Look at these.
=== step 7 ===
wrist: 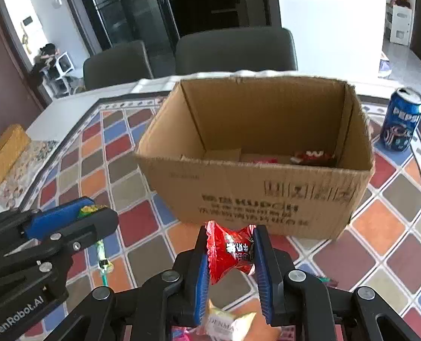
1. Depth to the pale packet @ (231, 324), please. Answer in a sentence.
The distance from the camera to the pale packet @ (231, 324) is 0.208 metres.
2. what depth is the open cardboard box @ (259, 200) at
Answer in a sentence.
The open cardboard box @ (259, 200) lies at roughly 0.223 metres from the camera.
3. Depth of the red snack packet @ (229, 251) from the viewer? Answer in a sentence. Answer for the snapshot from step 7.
Measured from the camera, the red snack packet @ (229, 251) is 0.102 metres away.
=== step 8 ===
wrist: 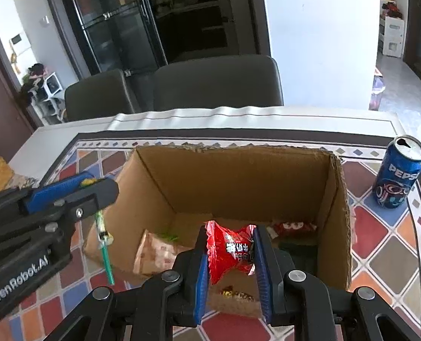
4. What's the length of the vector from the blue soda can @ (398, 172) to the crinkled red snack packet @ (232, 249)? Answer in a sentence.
Taking depth into account, the blue soda can @ (398, 172) and the crinkled red snack packet @ (232, 249) are 0.272 metres apart.
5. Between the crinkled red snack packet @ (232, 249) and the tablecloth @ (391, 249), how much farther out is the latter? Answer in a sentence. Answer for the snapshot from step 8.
Compared with the crinkled red snack packet @ (232, 249), the tablecloth @ (391, 249) is farther from the lens by 0.138 metres.
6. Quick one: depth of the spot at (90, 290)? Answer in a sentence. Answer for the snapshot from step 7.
The distance between the camera and the spot at (90, 290) comes out to 0.298 metres.
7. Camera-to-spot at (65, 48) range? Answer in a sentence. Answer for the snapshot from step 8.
Looking through the camera, the spot at (65, 48) is about 1.435 metres away.
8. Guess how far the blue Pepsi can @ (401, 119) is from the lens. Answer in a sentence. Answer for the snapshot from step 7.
The blue Pepsi can @ (401, 119) sits 0.267 metres from the camera.
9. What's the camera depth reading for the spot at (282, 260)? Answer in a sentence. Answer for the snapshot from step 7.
The z-distance from the camera to the spot at (282, 260) is 0.087 metres.
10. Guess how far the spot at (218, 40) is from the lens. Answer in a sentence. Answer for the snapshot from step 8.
The camera is separated from the spot at (218, 40) by 2.917 metres.
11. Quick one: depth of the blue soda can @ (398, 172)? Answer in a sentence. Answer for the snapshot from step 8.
The z-distance from the camera to the blue soda can @ (398, 172) is 0.233 metres.
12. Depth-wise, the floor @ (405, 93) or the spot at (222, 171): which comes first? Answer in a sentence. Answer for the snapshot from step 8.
The nearer to the camera, of the floor @ (405, 93) and the spot at (222, 171), is the spot at (222, 171).
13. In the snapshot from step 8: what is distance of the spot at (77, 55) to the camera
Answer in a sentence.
The spot at (77, 55) has a depth from the camera of 1.515 metres.
